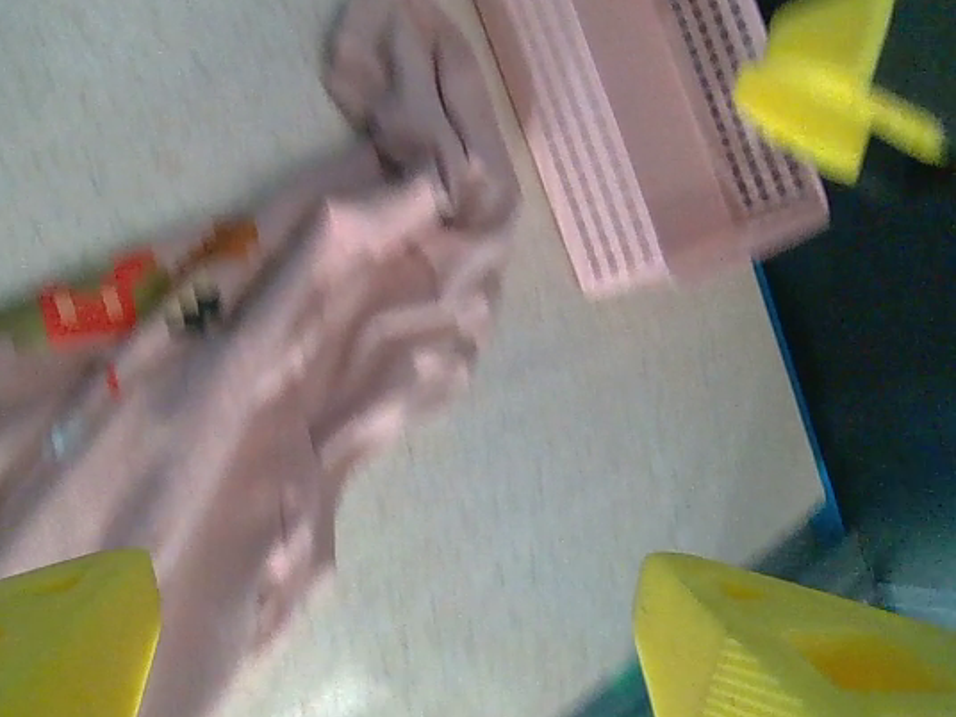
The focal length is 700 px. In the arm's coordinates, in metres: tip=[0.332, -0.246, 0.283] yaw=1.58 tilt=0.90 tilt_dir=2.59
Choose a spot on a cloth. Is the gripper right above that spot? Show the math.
Cloth: at (181, 402)
Going straight down, the gripper lands at: (77, 530)
Error right in the image ≈ 0.040 m
Error up in the image ≈ 0.058 m
Image right, in the arm's axes = (cos(yaw), sin(yaw)) = (cos(1.58), sin(1.58)) = (-0.009, 1.000)
Image up, in the arm's axes = (-sin(yaw), cos(yaw)) = (-1.000, -0.009)
Move = error right * image right + error up * image up = 0.040 * (-0.009, 1.000) + 0.058 * (-1.000, -0.009) = (-0.058, 0.039) m
Target = tip + move = (0.332, -0.246) + (-0.058, 0.039) = (0.274, -0.207) m
Distance to move = sqrt((-0.058)^2 + 0.039^2) = 0.070 m
Lined up (within 0.02 m)? 0.070 >= 0.02, so no
